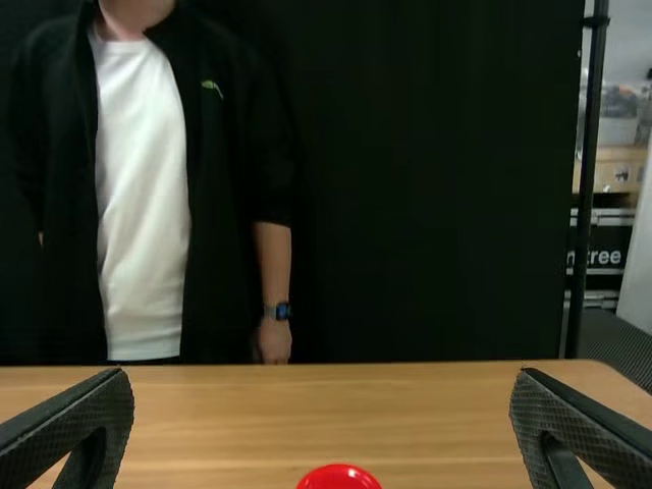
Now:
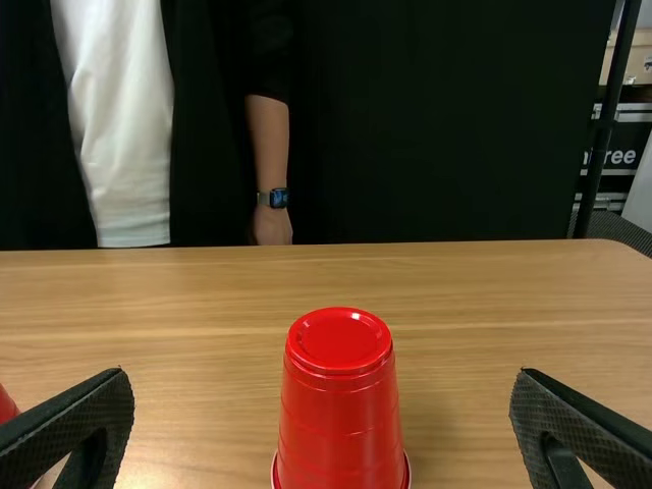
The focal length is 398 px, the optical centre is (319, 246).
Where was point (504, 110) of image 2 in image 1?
[488, 232]
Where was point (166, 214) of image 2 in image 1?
[177, 328]
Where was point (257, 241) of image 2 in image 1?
[261, 353]
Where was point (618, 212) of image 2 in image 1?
[613, 310]
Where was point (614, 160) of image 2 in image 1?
[601, 260]
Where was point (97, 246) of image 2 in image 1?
[107, 359]
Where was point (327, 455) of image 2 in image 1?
out of view
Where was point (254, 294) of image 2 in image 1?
[257, 421]
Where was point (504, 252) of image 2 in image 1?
[496, 374]
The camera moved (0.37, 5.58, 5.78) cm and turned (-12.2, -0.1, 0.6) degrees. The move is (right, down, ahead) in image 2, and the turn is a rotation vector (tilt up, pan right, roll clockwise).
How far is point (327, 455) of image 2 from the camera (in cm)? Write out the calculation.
Same point in image 1: out of view, so can't triangulate
Depth by eye ≈ 21.9 cm
